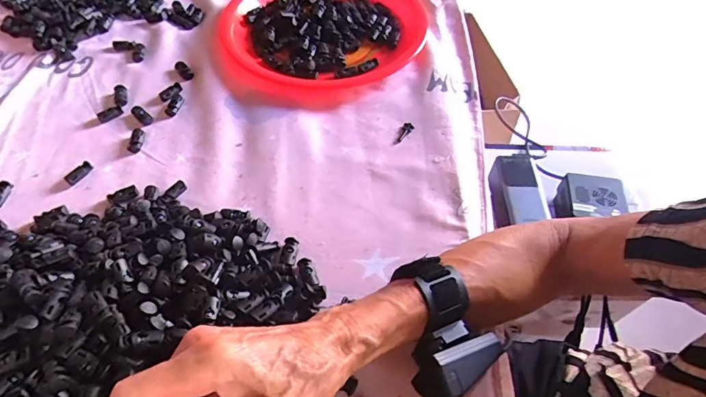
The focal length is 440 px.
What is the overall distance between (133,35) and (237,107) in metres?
0.206

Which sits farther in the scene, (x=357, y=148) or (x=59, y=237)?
(x=357, y=148)

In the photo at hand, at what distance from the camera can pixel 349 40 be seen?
22.24 inches

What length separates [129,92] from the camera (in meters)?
0.520

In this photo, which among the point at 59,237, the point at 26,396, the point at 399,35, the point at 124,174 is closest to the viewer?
the point at 26,396

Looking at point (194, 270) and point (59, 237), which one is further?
point (59, 237)

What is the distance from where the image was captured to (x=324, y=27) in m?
0.572

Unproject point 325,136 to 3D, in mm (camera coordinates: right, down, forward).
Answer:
(-30, -68, 482)

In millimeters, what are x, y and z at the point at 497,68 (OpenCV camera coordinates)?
(363, -325, 1109)

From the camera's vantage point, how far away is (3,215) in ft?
1.365

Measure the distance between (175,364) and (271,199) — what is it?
233 millimetres

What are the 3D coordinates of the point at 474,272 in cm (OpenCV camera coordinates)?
(9.1, 5.5, 33.1)

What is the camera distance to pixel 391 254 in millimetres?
402

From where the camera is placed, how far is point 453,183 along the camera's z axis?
0.446 metres

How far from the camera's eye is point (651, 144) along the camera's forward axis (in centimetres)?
44.6

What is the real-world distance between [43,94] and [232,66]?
0.224 meters

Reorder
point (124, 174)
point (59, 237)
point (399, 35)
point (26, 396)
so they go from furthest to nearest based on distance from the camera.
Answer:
point (399, 35) > point (124, 174) > point (59, 237) > point (26, 396)

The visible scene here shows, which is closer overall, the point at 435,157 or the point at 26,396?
the point at 26,396

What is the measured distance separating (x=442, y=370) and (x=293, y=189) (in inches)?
8.92

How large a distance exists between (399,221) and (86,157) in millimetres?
334

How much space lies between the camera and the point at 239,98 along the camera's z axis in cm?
51.7

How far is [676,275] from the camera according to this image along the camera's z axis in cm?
28.4

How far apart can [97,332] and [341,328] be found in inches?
6.75
